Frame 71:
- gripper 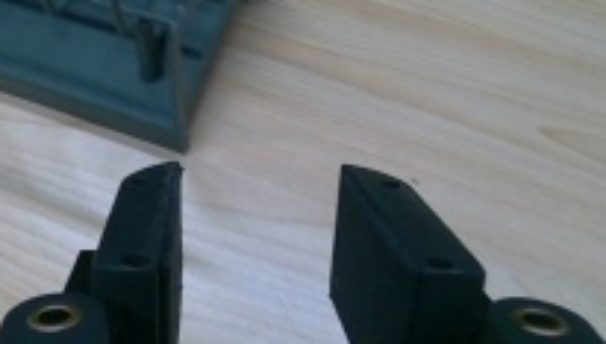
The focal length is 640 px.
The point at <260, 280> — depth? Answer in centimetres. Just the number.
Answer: 20.7
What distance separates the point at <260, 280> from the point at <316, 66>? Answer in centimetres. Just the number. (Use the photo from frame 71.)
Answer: 9.6
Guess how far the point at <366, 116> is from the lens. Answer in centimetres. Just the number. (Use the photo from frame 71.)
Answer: 24.7
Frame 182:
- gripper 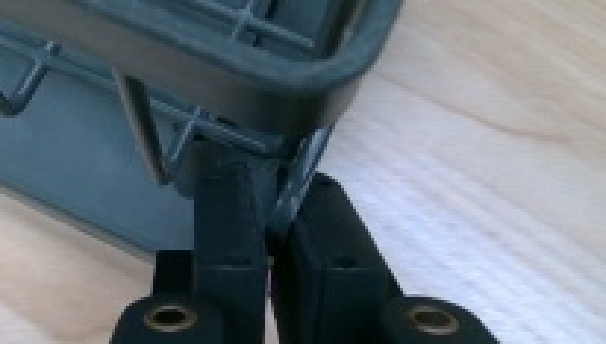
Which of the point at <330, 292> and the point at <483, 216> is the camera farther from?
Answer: point at <483, 216>
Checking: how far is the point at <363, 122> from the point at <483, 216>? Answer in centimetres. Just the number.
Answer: 3.5
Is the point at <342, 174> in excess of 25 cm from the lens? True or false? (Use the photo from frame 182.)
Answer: false
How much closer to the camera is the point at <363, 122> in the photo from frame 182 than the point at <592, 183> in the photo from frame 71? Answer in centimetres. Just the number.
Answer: 8.2
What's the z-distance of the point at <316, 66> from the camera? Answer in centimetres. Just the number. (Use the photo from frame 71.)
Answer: 26.0
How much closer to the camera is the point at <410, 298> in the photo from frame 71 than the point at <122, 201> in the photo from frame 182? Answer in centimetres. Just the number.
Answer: 4.6
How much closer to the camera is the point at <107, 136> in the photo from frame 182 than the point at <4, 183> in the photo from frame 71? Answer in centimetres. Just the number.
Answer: 9.6
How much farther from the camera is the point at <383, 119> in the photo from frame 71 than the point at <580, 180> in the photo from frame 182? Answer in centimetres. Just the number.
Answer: 8.9
